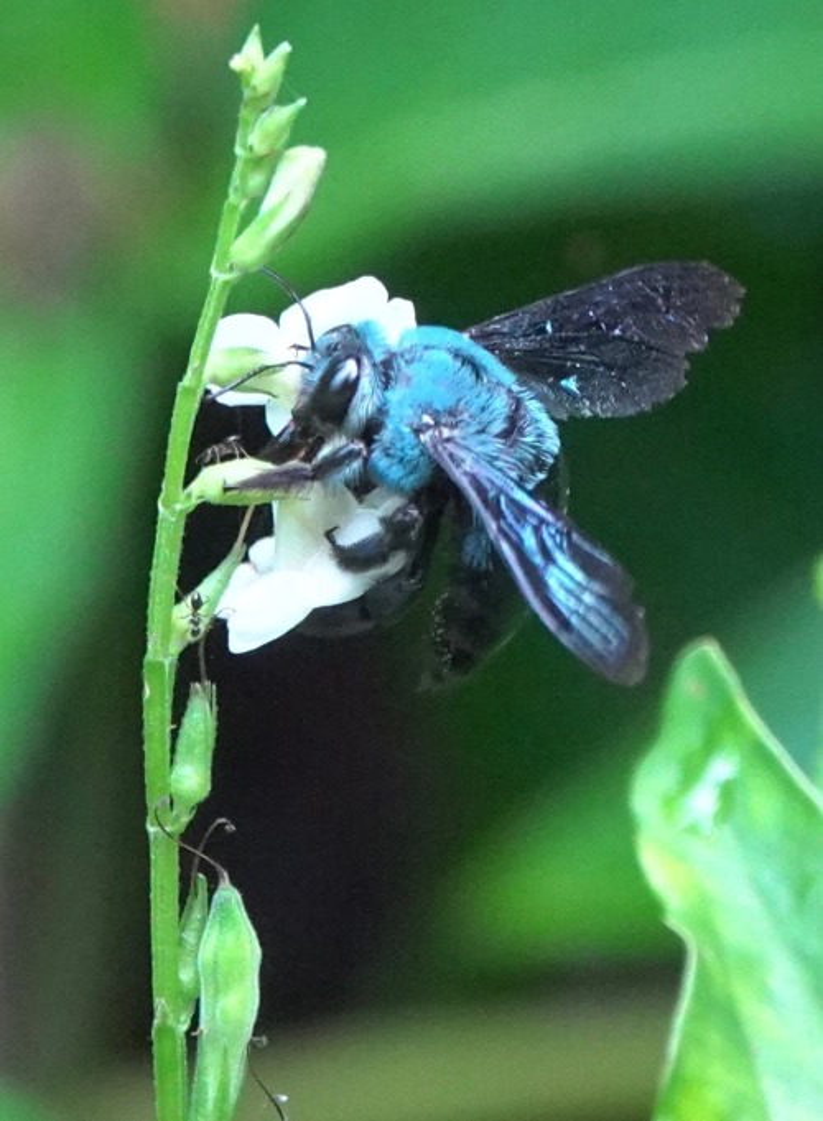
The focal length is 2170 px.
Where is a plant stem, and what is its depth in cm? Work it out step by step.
Position in the image: (160, 685)
Opposite edges: (160, 1113), (242, 117)
Span in pixels = sqrt((242 - 160)**2 + (1113 - 117)**2) = 999 px
Physical span ~ 5.6 cm
Distance = focal length * physical span / span in pixels = 2170 * 5.6 / 999 = 12.2 cm
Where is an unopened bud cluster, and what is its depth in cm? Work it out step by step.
Position in the image: (269, 157)
Opposite edges: (257, 28), (270, 257)
Span in pixels = sqrt((270 - 257)**2 + (257 - 28)**2) = 229 px
Physical span ~ 1.3 cm
Distance = focal length * physical span / span in pixels = 2170 * 1.3 / 229 = 12.3 cm
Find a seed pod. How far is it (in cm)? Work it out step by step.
Position in the image: (224, 1004)
Opposite edges: (214, 1120), (234, 888)
Span in pixels = sqrt((234 - 214)**2 + (1120 - 888)**2) = 233 px
Physical span ~ 1.4 cm
Distance = focal length * physical span / span in pixels = 2170 * 1.4 / 233 = 13.0 cm
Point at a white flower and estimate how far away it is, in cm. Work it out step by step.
Position in the image: (321, 507)
Opposite edges: (285, 632), (315, 293)
Span in pixels = sqrt((315 - 285)**2 + (632 - 293)**2) = 340 px
Physical span ~ 2.2 cm
Distance = focal length * physical span / span in pixels = 2170 * 2.2 / 340 = 14.0 cm
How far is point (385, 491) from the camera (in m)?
0.15
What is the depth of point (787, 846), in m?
0.14
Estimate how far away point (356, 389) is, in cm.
14.1
